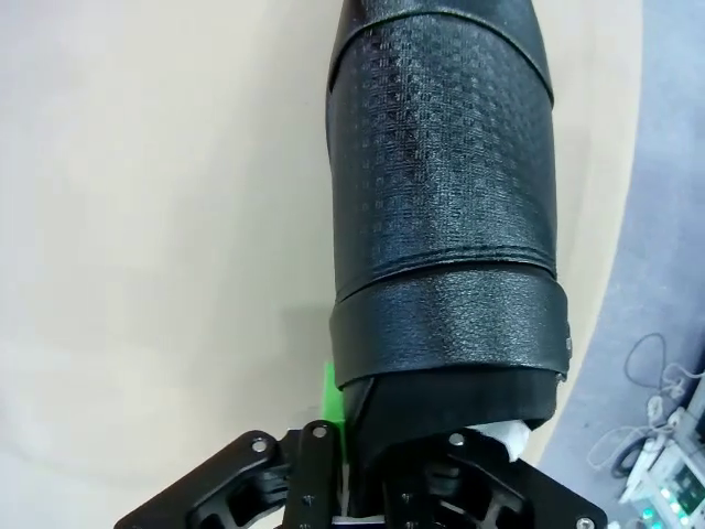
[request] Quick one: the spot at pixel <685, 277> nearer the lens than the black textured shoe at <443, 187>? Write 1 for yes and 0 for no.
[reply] 0
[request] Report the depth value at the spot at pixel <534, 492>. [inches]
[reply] 2.9 inches
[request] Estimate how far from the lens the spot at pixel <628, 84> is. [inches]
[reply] 5.5 inches
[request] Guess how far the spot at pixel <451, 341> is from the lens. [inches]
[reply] 3.3 inches
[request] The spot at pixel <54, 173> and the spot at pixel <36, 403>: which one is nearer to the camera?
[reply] The spot at pixel <54, 173>
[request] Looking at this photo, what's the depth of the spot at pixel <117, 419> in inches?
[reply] 7.9 inches
